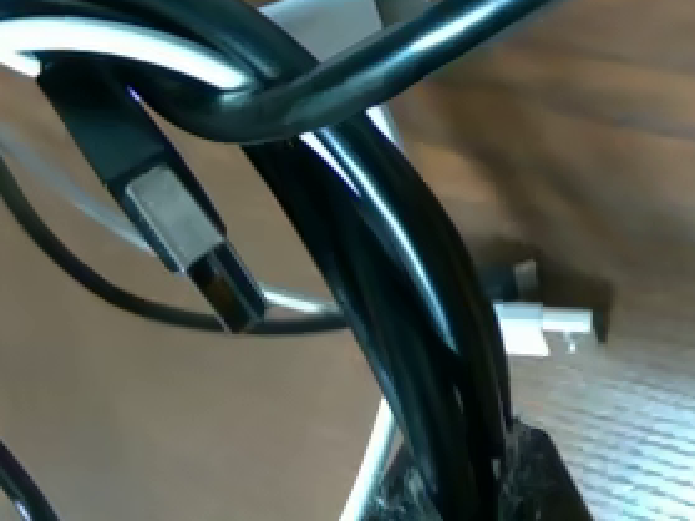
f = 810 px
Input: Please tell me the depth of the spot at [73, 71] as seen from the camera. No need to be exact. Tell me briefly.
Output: I'd say 10 cm.
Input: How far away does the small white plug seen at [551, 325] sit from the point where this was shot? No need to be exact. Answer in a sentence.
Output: The small white plug seen at [551, 325] sits about 19 cm away.
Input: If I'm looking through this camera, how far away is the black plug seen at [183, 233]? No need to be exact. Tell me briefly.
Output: About 10 cm.
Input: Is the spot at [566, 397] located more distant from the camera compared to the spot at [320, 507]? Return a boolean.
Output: False
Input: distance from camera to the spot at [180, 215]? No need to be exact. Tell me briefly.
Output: It's 10 cm away.
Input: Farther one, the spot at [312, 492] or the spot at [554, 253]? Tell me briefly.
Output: I'd go with the spot at [312, 492].
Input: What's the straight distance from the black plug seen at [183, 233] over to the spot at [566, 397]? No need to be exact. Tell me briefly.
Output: Estimated: 13 cm.
